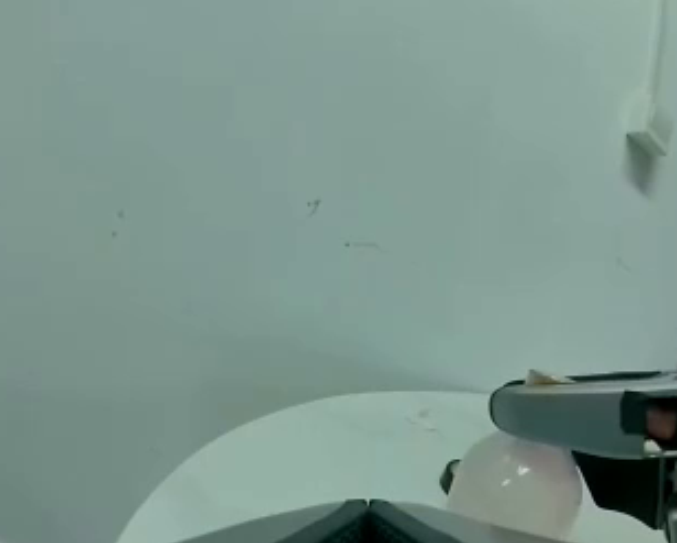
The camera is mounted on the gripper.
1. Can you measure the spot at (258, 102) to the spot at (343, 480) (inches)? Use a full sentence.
As the crow flies, the spot at (258, 102) to the spot at (343, 480) is 17.5 inches.
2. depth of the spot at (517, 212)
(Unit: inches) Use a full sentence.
The spot at (517, 212) has a depth from the camera of 19.1 inches.
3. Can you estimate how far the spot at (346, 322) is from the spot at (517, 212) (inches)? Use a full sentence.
The distance separating the spot at (517, 212) and the spot at (346, 322) is roughly 12.6 inches.
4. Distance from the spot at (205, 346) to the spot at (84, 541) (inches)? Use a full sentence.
The straight-line distance between the spot at (84, 541) and the spot at (205, 346) is 21.9 inches.
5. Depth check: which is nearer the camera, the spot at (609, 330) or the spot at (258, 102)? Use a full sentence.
Checking the spot at (609, 330) against the spot at (258, 102), the one with less depth is the spot at (258, 102).
